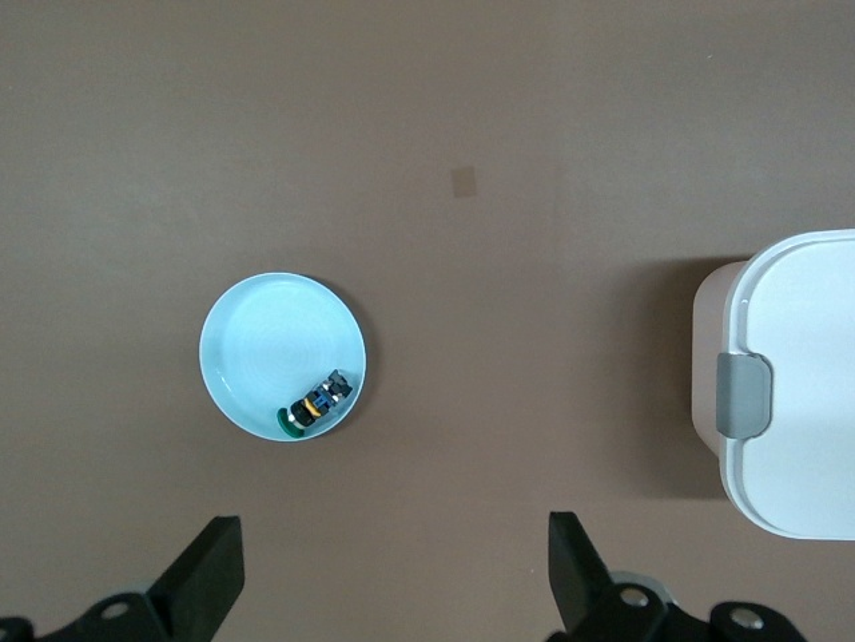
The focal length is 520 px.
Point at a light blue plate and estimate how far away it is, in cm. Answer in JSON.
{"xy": [261, 335], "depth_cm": 57.5}
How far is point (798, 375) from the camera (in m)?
0.373
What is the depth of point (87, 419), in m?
0.609
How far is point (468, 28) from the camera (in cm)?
51.1
